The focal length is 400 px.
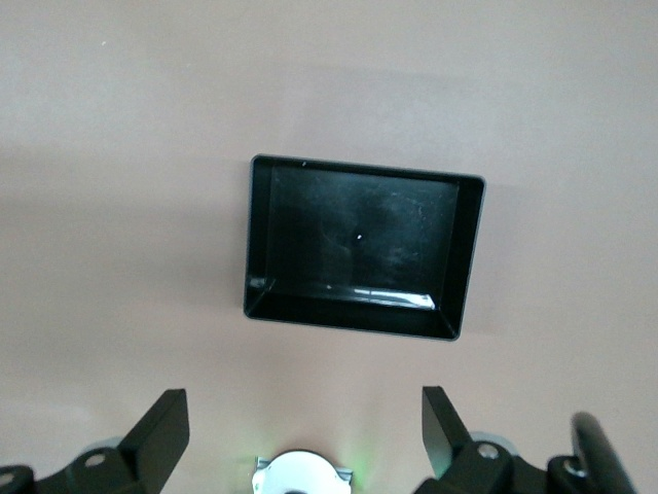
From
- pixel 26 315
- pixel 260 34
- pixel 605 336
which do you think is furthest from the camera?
pixel 26 315

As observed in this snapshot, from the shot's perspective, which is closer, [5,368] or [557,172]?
[557,172]

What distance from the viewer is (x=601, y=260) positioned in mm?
634

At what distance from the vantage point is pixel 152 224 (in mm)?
674

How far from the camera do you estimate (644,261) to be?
2.066ft

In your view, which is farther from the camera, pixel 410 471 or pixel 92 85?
pixel 410 471

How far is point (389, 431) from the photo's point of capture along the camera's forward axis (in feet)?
2.398

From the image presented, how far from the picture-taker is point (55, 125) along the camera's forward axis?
64.6cm

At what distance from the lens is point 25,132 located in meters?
0.653

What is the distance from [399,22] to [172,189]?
0.440 m

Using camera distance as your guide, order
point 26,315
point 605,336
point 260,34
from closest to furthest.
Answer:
point 260,34 → point 605,336 → point 26,315

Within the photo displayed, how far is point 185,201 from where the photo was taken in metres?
0.661

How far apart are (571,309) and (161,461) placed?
2.287ft

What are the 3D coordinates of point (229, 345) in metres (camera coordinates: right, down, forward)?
(-0.183, 0.174, 0.715)

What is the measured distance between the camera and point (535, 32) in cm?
56.9

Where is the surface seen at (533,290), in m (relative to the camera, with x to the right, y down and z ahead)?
(0.333, 0.070, 0.653)

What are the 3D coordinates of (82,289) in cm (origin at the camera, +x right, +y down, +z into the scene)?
(-44.7, 7.4, 70.9)

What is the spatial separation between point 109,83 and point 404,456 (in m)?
0.823

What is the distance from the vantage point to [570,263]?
0.639 meters

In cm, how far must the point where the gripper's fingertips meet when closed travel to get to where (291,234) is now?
50.5

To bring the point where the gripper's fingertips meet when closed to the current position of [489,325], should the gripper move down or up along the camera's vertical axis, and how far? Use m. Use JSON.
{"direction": "down", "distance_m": 0.071}

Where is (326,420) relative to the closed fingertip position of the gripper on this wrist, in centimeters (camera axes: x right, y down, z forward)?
(0.1, 25.9, 57.1)

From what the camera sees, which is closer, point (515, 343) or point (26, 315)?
point (515, 343)

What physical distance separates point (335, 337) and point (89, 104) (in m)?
0.558

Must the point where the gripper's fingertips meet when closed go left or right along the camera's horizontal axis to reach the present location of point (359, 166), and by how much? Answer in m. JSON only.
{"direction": "right", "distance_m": 0.054}

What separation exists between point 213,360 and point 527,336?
0.554 meters

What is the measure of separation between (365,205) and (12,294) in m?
0.662
